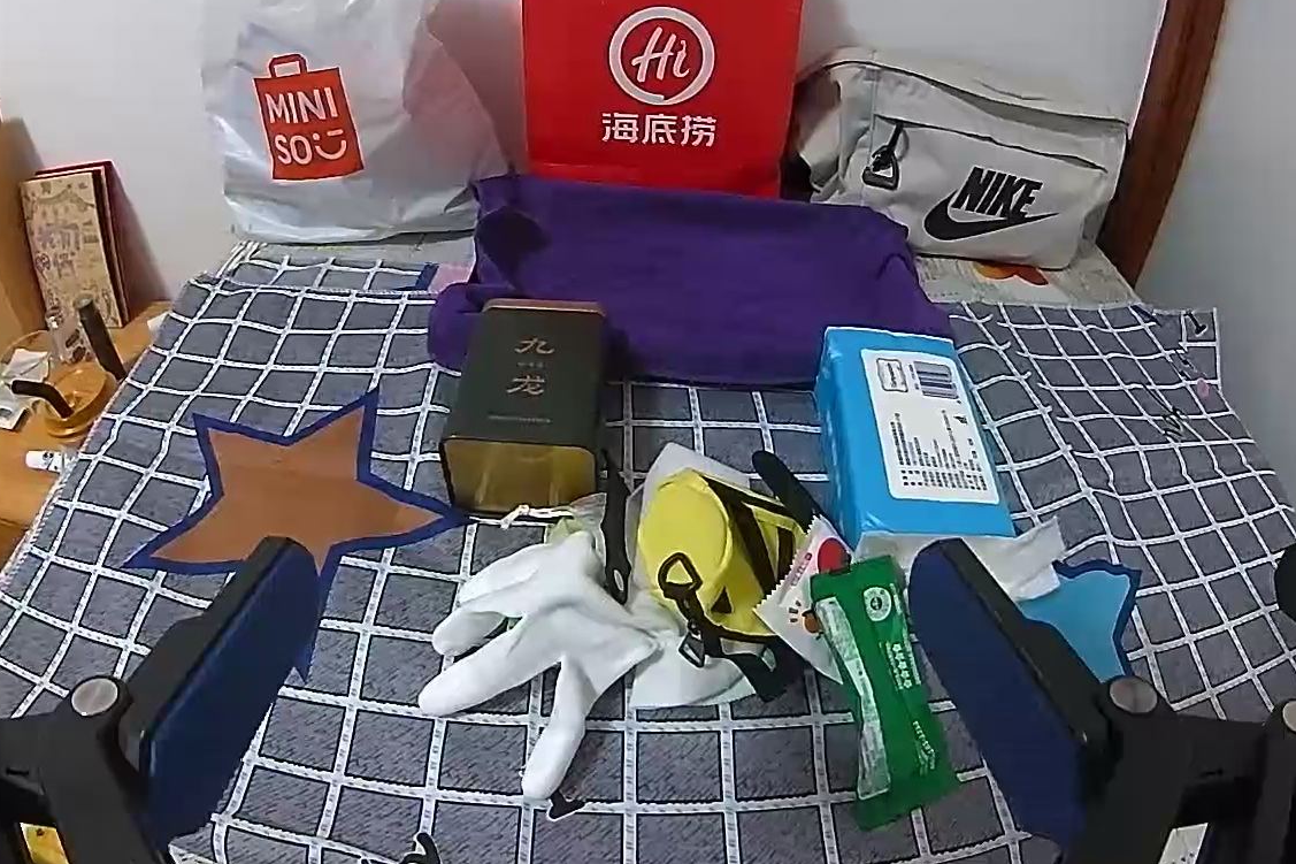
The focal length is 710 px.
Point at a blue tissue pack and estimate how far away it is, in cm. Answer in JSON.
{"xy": [910, 429], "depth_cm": 36.0}
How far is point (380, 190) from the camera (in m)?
0.542
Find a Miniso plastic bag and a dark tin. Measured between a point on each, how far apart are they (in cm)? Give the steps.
Miniso plastic bag: at (321, 61), depth: about 45.8 cm
Dark tin: at (530, 402), depth: about 36.2 cm
Offset in the image plane: about 29.3 cm
Depth offset = 45.8 - 36.2 = 9.6 cm
Distance = sqrt(offset in the image plane^2 + depth offset^2) = sqrt(29.3^2 + 9.6^2) = 30.8 cm
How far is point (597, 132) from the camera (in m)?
0.592
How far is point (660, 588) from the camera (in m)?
0.276
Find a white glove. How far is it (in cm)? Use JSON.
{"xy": [552, 632], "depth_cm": 28.1}
